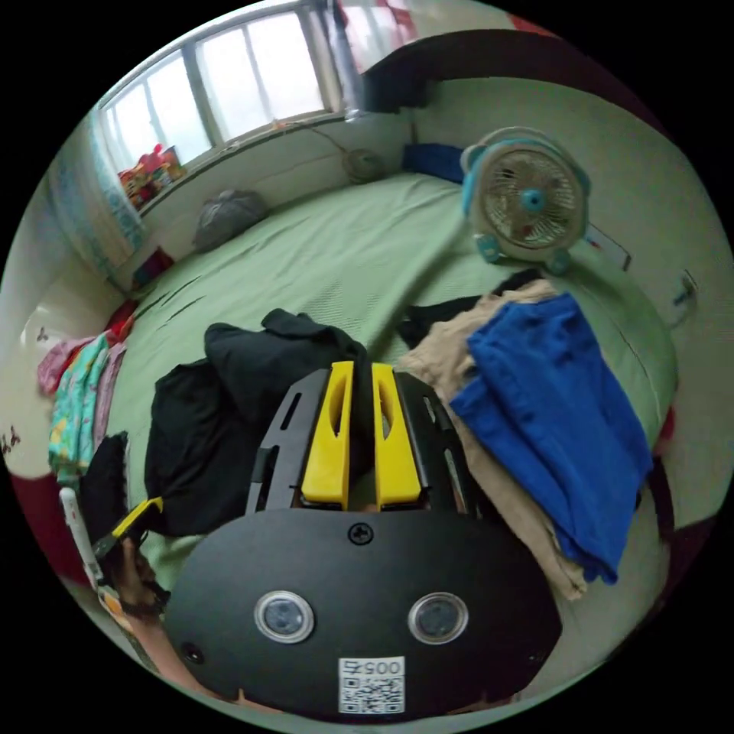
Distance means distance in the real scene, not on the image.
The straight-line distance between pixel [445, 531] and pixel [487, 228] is 514 millimetres.
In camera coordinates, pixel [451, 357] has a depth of 222 millimetres.
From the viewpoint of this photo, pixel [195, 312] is 509 millimetres away.
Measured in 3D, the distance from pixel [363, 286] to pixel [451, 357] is 252 millimetres.
